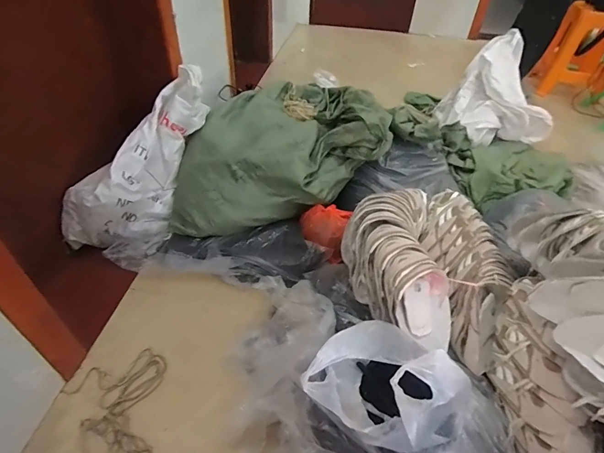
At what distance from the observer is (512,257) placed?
43.11 inches

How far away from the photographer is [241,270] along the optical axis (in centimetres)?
116.8

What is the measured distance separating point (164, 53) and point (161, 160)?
34.3cm

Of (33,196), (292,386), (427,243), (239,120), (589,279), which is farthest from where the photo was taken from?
(239,120)

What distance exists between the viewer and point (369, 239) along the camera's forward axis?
0.933m

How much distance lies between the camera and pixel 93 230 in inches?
43.36

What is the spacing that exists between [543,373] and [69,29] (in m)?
1.163

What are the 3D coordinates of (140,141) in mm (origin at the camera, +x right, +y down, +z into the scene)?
(-494, -260, 1119)

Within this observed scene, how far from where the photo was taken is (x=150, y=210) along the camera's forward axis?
118.7 centimetres

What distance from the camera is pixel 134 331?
1072mm

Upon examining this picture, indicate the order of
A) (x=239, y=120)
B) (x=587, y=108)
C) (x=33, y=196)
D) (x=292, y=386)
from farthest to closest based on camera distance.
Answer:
(x=587, y=108)
(x=239, y=120)
(x=33, y=196)
(x=292, y=386)

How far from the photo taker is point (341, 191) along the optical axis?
1304 millimetres

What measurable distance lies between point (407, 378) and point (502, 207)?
2.774ft

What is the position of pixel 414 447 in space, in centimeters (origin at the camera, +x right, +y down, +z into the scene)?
(18.9, 37.1, 61.3)

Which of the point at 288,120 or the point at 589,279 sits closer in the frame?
the point at 589,279

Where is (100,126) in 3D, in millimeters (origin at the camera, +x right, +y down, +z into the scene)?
(-596, -298, 1083)

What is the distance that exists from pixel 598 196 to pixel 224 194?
5.118ft

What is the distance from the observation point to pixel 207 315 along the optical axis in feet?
3.737

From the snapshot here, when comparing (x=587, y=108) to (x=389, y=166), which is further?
(x=587, y=108)

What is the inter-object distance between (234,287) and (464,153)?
3.722ft

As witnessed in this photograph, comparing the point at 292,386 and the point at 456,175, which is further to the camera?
the point at 456,175

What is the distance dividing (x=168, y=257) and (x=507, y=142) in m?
1.710

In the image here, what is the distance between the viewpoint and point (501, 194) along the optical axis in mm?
1439
